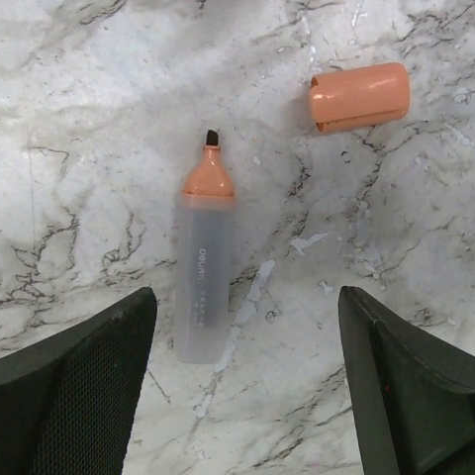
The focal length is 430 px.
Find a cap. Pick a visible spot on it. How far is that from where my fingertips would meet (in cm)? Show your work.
Where the fingertips would meet: pixel (247, 296), depth ≈ 14.9 cm
Cap: pixel (358, 96), depth ≈ 17.2 cm
Forward = object depth - fingertip depth = 17.2 - 14.9 = 2.3 cm
Right of the fingertips ≈ 4.4 cm
Down from the fingertips ≈ -7.7 cm
Straight-line distance = √(forward² + right² + down²) = √(2.3² + 4.4² + (-7.7)²) = 9.2 cm
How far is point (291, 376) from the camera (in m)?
0.22
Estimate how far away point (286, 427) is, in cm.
22.8
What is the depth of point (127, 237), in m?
0.19
